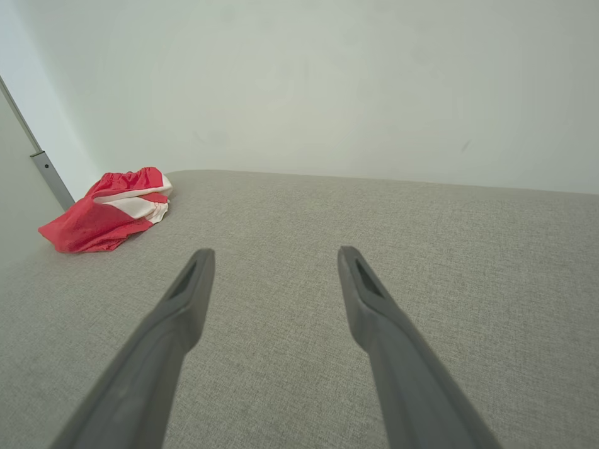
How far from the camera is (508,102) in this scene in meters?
0.447

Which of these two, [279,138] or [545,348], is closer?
[545,348]

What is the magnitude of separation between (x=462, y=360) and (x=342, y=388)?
0.073m

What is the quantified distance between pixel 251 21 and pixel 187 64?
7.38 inches

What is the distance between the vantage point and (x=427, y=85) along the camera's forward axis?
485 millimetres

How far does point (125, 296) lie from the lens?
0.283 m

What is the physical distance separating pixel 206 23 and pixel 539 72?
563 millimetres

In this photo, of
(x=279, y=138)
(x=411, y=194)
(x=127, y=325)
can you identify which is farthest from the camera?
(x=279, y=138)

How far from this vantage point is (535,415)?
0.485 ft

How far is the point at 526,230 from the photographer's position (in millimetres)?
272

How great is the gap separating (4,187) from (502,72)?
121.8 centimetres

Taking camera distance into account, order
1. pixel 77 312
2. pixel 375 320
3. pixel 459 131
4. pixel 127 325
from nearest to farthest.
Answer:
1. pixel 375 320
2. pixel 127 325
3. pixel 77 312
4. pixel 459 131

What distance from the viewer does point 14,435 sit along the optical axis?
19.3 centimetres

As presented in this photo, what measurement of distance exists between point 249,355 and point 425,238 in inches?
7.22

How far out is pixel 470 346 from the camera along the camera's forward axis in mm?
184

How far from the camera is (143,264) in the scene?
31.9cm

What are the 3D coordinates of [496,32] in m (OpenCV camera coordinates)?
(0.258, -0.253, 0.419)

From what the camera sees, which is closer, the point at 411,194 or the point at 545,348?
the point at 545,348

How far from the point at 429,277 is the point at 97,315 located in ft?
0.968

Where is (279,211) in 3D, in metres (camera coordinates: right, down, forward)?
(-0.024, -0.015, 0.364)

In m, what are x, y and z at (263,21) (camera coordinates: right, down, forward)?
(-0.063, -0.355, 0.553)

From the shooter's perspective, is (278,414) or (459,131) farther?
(459,131)

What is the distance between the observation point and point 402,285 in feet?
0.769
